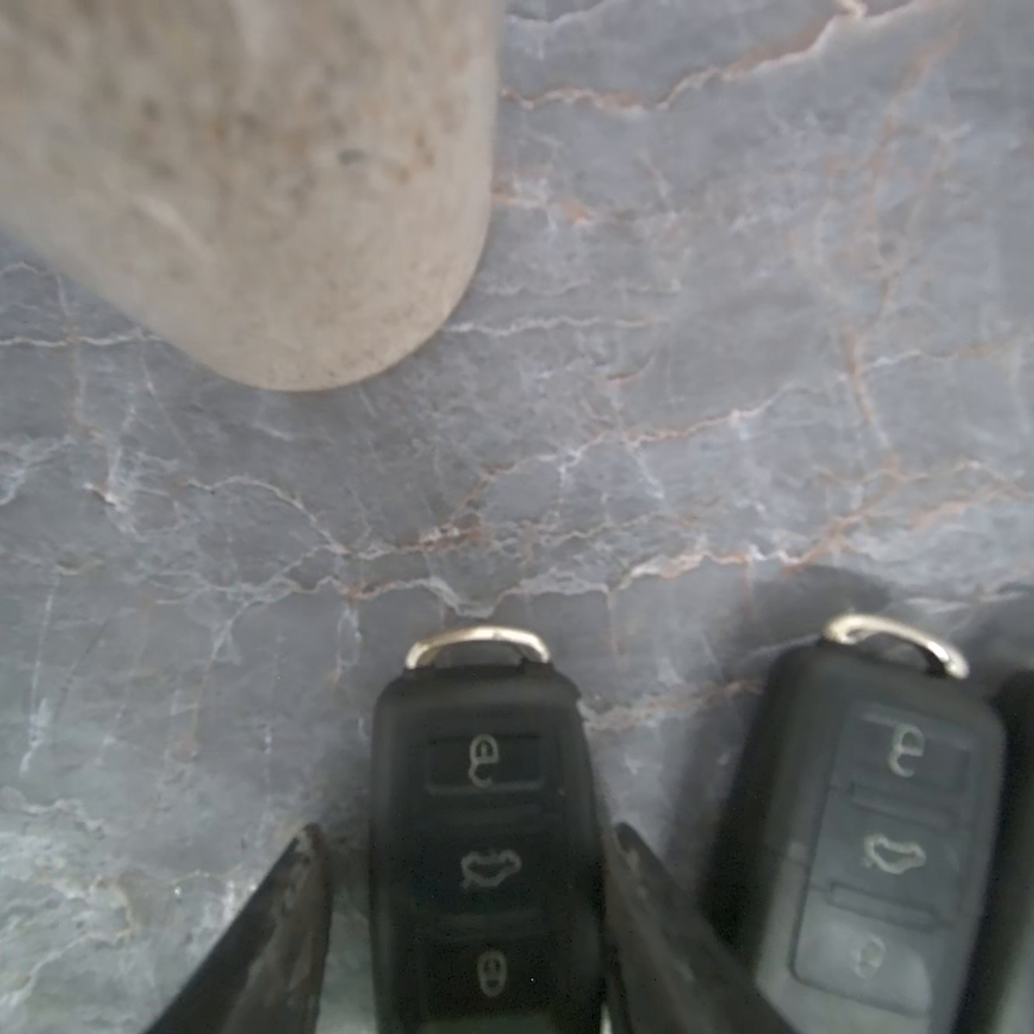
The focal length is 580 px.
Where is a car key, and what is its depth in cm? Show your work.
Location: (482, 777)
Edges: (372, 832), (598, 828)
Size in pixels = √((598 - 372)² + (832 - 828)²) = 226 px
Physical size ≈ 3.1 cm
Depth = focal length × physical size / size in pixels = 580 × 3.1 / 226 = 8.0 cm
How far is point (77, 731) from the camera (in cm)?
9.8
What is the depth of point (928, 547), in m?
0.10
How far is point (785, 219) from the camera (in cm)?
10.0
